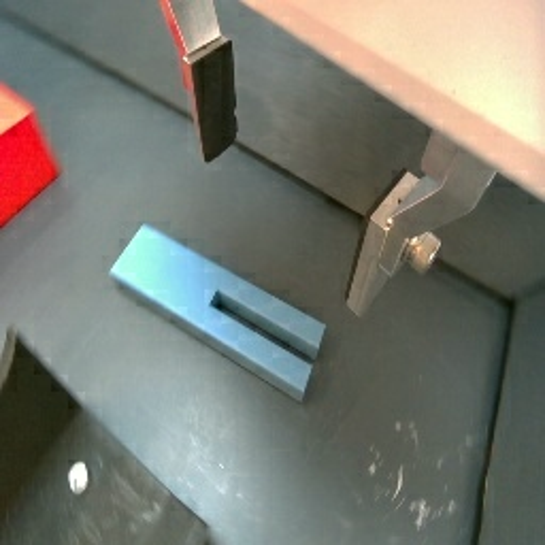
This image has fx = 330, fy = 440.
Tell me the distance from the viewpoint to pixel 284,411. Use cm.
Looks like 21.0 centimetres.
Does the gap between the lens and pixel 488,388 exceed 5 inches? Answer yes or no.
Yes
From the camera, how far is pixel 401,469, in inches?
Maybe 7.7 inches.
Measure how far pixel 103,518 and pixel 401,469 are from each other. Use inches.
About 6.6 inches, straight-line.
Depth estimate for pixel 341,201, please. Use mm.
It's about 281 millimetres away.
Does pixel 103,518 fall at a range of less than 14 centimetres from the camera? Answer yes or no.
No
